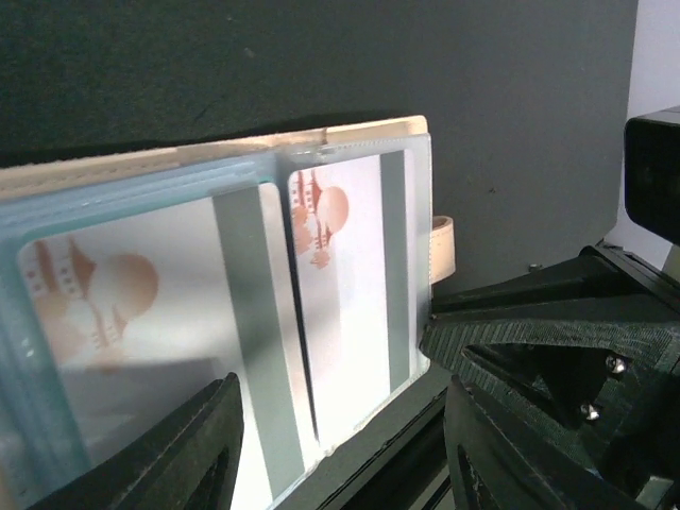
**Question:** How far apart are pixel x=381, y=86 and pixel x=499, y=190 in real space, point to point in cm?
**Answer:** 11.6 centimetres

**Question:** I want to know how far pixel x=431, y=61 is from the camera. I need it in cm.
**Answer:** 16.4 centimetres

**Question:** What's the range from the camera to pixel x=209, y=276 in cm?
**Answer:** 9.0 centimetres

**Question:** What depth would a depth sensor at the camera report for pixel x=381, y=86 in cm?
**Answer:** 14.2 centimetres

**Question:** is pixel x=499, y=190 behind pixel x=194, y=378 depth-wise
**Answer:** Yes

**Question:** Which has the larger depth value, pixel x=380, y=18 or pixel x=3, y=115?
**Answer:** Pixel x=380, y=18

